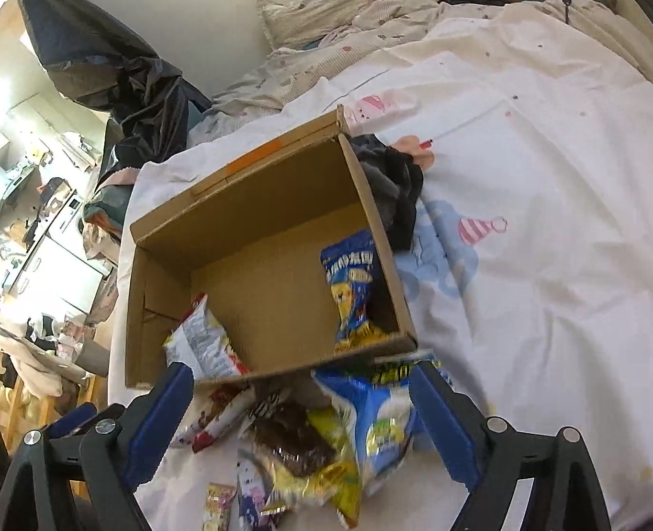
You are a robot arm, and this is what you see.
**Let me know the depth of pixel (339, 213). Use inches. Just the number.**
13.0

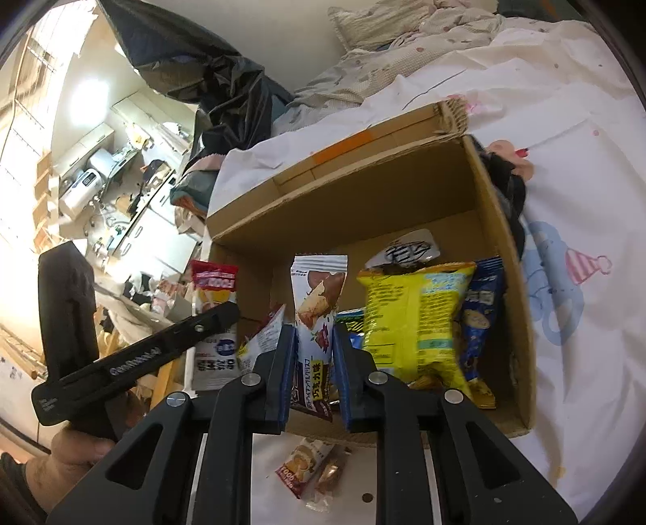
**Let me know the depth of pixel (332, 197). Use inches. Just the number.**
7.9

